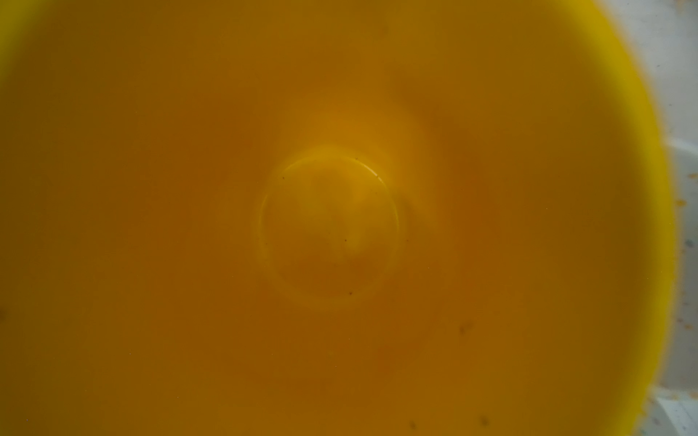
> I want to know how far the spot at column 624, row 392 is from the camera. Give it in meters.
0.038
> I want to know how far the spot at column 373, row 383 is from the camera. Give it in meters.
0.074
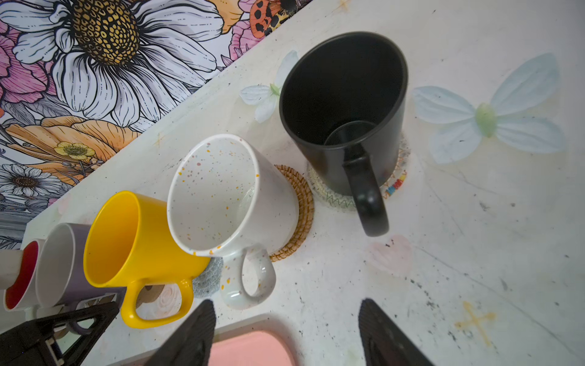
> I want to know how far the spot at column 372, row 38 is from the camera. Give it in meters.
0.130
> I want to know how far the spot at column 318, row 190 is from the camera. Give it in meters.
0.221
